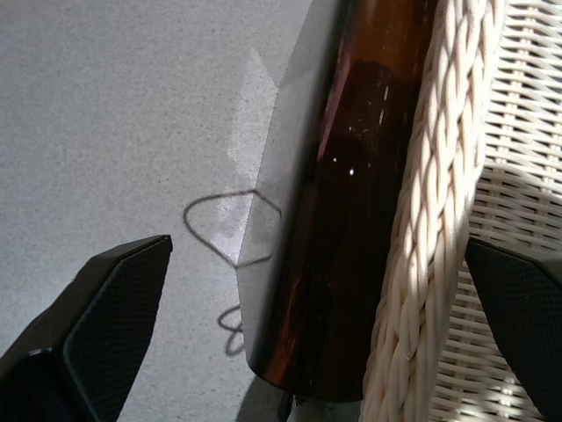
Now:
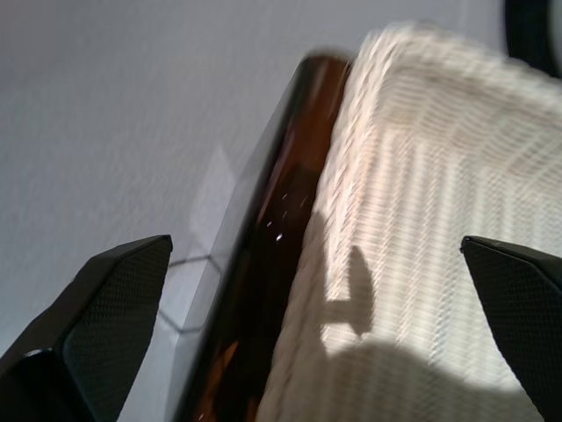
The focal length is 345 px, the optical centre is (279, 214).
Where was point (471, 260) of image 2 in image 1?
on the gripper
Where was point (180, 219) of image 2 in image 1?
[222, 138]
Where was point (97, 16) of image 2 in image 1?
out of view
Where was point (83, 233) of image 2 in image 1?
[124, 164]
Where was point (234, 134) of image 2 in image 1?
[268, 33]
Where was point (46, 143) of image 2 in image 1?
[68, 73]
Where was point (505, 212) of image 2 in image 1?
out of view
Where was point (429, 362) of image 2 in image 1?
out of view
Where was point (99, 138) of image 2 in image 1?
[122, 59]
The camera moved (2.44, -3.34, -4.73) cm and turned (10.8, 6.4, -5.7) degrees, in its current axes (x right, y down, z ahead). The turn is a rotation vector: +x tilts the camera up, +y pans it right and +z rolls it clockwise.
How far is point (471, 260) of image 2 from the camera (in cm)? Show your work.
Match in image 1: it moves with the camera, so can't triangulate
Depth by eye ~ 10.3 cm
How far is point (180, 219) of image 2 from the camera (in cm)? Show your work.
Match in image 1: (222, 138)
Lens distortion: small
Without the rotation = (222, 138) rotated by (-10.8, -6.4, 5.7) degrees = (188, 196)
Disparity in y = 196 - 219 = -23 px
Pixels from centre = 196 - 214 = -18 px
Depth = (focal length * move down - pixels from centre * move ahead) / disparity = (345 * (-3.34) - (-18) * (-4.73)) / (-23) = (-1152.3 - 85.14) / (-23) = -1237.44 / (-23) = 53.8 cm
